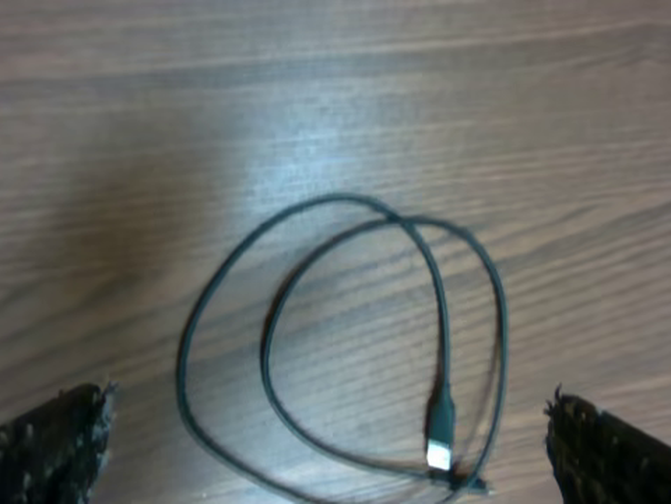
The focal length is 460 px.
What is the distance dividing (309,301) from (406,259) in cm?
5.7

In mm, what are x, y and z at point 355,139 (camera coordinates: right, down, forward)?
(11, -58, 235)

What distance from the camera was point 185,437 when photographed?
23.5 centimetres

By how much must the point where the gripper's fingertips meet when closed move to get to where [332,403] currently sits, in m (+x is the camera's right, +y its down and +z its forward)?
(-0.001, 0.050, 0.155)

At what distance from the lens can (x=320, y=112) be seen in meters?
0.230

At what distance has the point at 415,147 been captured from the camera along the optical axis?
0.797ft

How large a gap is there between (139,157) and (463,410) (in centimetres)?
22.6

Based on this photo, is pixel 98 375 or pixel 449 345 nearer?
pixel 98 375

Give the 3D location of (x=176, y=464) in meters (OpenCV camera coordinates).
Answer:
(-0.083, 0.111, 0.236)

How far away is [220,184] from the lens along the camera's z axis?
0.223 metres

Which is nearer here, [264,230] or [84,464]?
[84,464]

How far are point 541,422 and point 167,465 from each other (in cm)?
22.2

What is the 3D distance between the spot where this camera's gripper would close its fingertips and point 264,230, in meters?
0.147

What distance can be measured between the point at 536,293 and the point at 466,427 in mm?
91

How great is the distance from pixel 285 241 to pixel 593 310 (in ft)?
0.643

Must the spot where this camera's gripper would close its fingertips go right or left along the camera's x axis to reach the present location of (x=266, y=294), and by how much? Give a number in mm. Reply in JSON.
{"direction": "left", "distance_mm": 35}

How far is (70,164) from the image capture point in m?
0.208

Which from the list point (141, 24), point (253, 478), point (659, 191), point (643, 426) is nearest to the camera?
point (141, 24)

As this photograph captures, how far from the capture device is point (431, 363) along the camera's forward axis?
26.1 cm

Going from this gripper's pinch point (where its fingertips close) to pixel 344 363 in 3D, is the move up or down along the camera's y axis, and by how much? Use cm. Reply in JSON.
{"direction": "down", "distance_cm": 2.7}

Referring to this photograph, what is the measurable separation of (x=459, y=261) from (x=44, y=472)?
0.718 feet

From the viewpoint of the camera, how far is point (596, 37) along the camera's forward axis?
25.8 cm

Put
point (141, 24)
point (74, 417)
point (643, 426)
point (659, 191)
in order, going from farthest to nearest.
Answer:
1. point (643, 426)
2. point (659, 191)
3. point (141, 24)
4. point (74, 417)

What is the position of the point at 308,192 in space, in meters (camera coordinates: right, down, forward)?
(-0.014, -0.030, 0.233)

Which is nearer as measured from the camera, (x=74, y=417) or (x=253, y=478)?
(x=74, y=417)

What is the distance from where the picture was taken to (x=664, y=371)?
0.300 m

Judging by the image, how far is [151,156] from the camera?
0.215m
